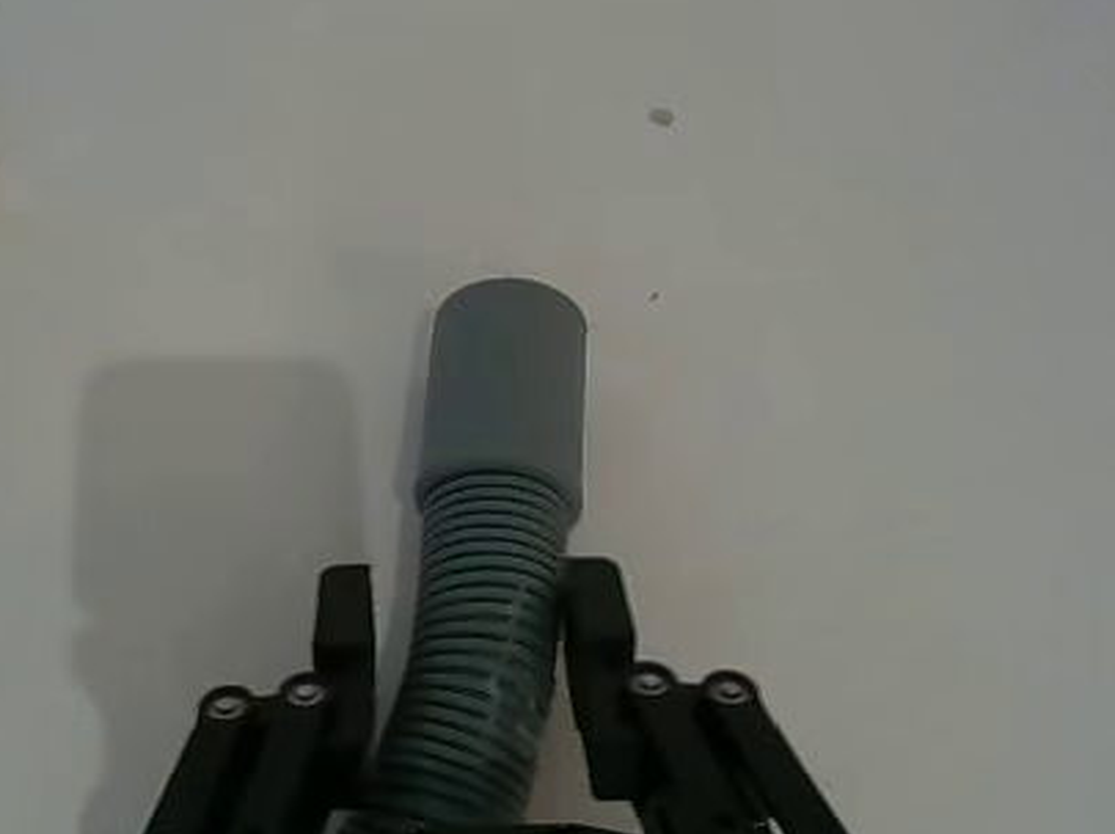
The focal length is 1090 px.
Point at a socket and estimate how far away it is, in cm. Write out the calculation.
Location: (505, 386)
Edge pixels: (424, 391), (586, 405)
Size in pixels = √((586 − 424)² + (405 − 391)²) = 163 px
Real size ≈ 2.8 cm
Distance = focal length × real size ÷ size in pixels = 1090 × 2.8 ÷ 163 = 18.7 cm
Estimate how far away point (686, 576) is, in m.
0.202
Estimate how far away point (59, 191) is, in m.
0.239
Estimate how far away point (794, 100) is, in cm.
26.8
